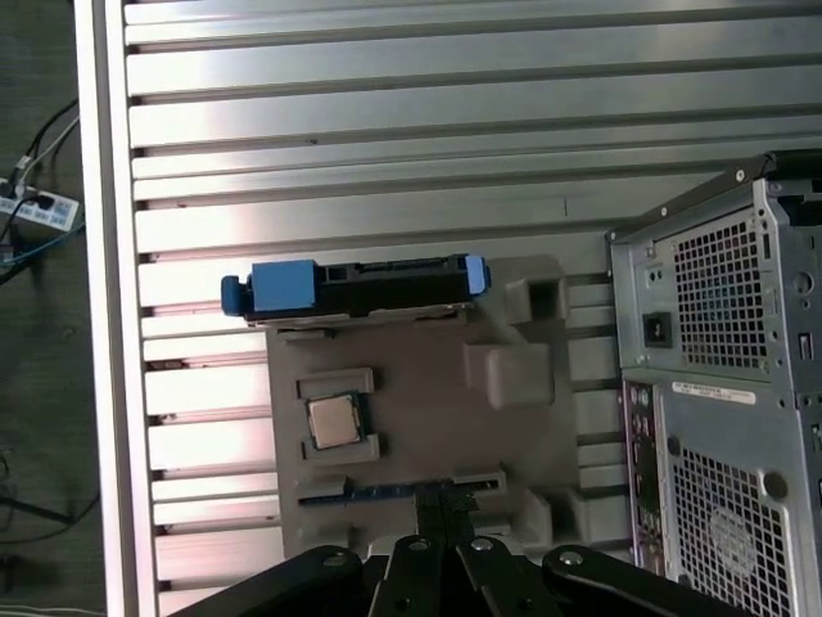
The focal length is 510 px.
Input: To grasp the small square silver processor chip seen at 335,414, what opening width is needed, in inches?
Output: The physical width of the small square silver processor chip seen at 335,414 comes out to 1.4 in.
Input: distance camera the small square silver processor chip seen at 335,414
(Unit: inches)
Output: The distance from the camera to the small square silver processor chip seen at 335,414 is 13.9 in.
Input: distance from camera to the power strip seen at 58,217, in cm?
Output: The power strip seen at 58,217 has a depth from the camera of 119.4 cm.
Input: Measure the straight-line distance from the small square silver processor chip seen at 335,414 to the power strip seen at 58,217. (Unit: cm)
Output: The small square silver processor chip seen at 335,414 and the power strip seen at 58,217 sit about 118.3 cm from each other.
